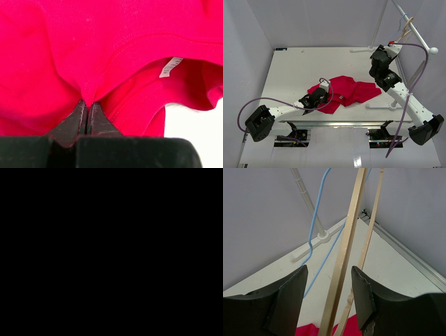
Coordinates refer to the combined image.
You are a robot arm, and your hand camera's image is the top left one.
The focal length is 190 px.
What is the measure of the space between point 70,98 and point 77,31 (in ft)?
0.20

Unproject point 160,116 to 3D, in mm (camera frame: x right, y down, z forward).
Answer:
(55, 37, 223)

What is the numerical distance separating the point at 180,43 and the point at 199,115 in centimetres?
11.8

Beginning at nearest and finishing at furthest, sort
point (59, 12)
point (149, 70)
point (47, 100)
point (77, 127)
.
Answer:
point (77, 127) < point (59, 12) < point (47, 100) < point (149, 70)

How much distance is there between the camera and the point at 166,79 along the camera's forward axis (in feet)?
0.71

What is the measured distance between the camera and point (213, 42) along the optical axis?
0.559 feet

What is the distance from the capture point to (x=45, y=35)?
16.1cm

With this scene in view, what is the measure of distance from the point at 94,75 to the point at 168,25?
0.251 feet

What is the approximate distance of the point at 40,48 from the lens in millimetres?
166

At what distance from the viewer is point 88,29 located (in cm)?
15.6

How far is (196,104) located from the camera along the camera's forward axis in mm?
225

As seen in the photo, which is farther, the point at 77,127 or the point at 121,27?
the point at 121,27

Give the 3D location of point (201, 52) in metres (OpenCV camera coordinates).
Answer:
(0.078, -0.027, 0.171)

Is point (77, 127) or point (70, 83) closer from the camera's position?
point (77, 127)

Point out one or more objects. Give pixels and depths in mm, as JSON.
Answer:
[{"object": "t-shirt", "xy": [91, 27], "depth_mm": 157}]

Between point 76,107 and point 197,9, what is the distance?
0.475 feet

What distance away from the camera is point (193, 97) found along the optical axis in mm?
224

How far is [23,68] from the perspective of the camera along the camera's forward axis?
0.541 ft
